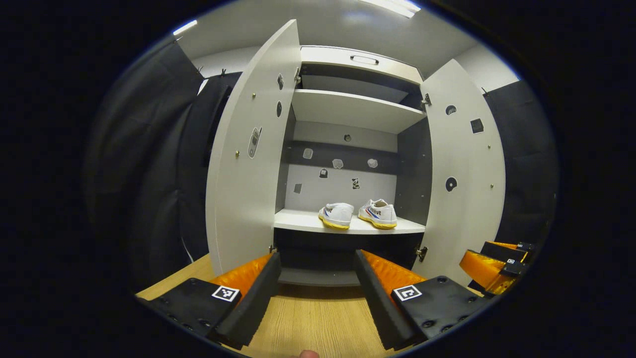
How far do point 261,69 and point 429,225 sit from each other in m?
0.617

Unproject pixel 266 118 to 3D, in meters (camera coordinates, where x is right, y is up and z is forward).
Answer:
(-0.094, 0.132, 0.268)

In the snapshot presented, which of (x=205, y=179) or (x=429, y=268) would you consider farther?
(x=205, y=179)

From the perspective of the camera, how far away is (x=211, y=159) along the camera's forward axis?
0.150m

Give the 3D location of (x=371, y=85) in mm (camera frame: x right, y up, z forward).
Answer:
(234, 451, 530)

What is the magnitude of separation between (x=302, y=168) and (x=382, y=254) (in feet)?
1.904

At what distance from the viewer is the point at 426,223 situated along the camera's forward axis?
42.4cm

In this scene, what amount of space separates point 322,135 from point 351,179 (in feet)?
0.834

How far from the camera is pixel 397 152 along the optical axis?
69.2 cm

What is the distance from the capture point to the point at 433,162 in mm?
413

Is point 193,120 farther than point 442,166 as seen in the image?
Yes

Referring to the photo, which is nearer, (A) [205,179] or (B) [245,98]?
(B) [245,98]

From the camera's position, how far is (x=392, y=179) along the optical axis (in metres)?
0.697

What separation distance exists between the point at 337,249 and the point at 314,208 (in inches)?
10.75

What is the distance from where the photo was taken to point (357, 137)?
0.689m

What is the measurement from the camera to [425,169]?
1.525 ft

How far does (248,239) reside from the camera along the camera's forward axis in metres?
0.243

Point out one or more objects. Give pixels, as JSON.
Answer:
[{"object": "shoe cabinet", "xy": [362, 62]}, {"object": "wooden floor", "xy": [318, 318]}]
